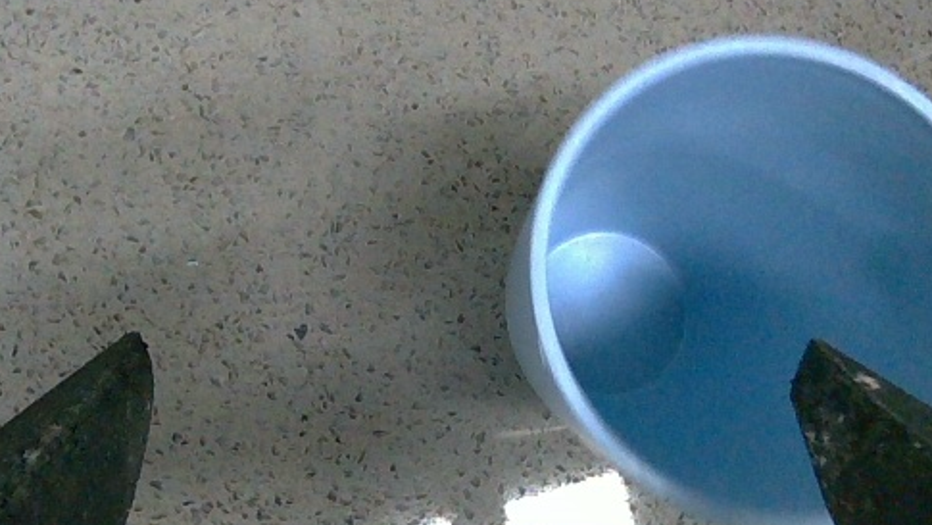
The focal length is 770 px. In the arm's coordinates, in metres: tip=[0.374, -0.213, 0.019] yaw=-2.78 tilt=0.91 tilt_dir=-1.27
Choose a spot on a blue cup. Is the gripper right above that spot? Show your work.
Blue cup: at (679, 291)
Where the gripper would land: (384, 466)
Offset right in the image ≈ 0.084 m
Offset up in the image ≈ 0.050 m
Image right, in the arm's axes = (cos(yaw), sin(yaw)) = (cos(-2.78), sin(-2.78)) = (-0.935, -0.354)
Image up, in the arm's axes = (-sin(yaw), cos(yaw)) = (0.354, -0.935)
Move = offset right × image right + offset up × image up = 0.084 × (-0.935, -0.354) + 0.050 × (0.354, -0.935) = (-0.061, -0.076) m
Goal = tip + move = (0.374, -0.213) + (-0.061, -0.076) = (0.313, -0.289) m
Length of the move = √((-0.061)² + (-0.076)²) = 0.097 m
Lined up (within 0.02 m)? 0.097 ≥ 0.02, so no
